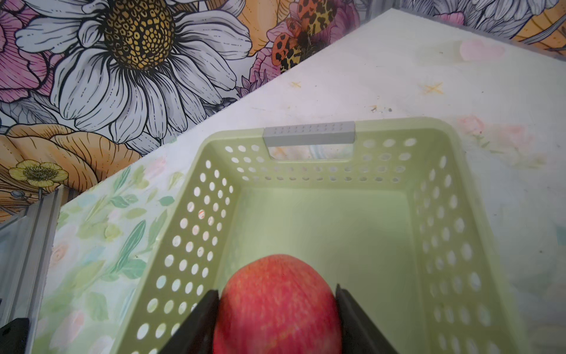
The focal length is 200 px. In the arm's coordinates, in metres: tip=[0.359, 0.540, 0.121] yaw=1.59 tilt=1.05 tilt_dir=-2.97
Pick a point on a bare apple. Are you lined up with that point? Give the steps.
Bare apple: at (277, 306)
Where the gripper would land if lowered straight down: (279, 298)
Offset right in the image ≈ 0.005 m
Offset up in the image ≈ -0.004 m
Image right, in the arm's axes = (cos(yaw), sin(yaw)) = (cos(1.59), sin(1.59)) = (-0.019, 1.000)
Image up, in the arm's axes = (-sin(yaw), cos(yaw)) = (-1.000, -0.019)
Move = offset right × image right + offset up × image up = 0.005 × (-0.019, 1.000) + (-0.004) × (-1.000, -0.019) = (0.004, 0.005) m
Target = tip + move = (0.359, 0.540) + (0.004, 0.005) = (0.363, 0.545) m
Length of the move = √(0.004² + 0.005²) = 0.006 m
Lined up (within 0.02 m)? 0.006 < 0.02, so yes
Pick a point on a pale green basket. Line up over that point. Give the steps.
Pale green basket: at (196, 233)
Where the gripper would land if lowered straight down: (279, 298)
Offset right in the image ≈ -0.097 m
Offset up in the image ≈ 0.057 m
Image right, in the arm's axes = (cos(yaw), sin(yaw)) = (cos(1.59), sin(1.59)) = (-0.019, 1.000)
Image up, in the arm's axes = (-sin(yaw), cos(yaw)) = (-1.000, -0.019)
Move = offset right × image right + offset up × image up = -0.097 × (-0.019, 1.000) + 0.057 × (-1.000, -0.019) = (-0.055, -0.098) m
Target = tip + move = (0.359, 0.540) + (-0.055, -0.098) = (0.304, 0.442) m
Length of the move = √((-0.055)² + (-0.098)²) = 0.112 m
Lined up to begin with (within 0.02 m)? 0.112 ≥ 0.02, so no
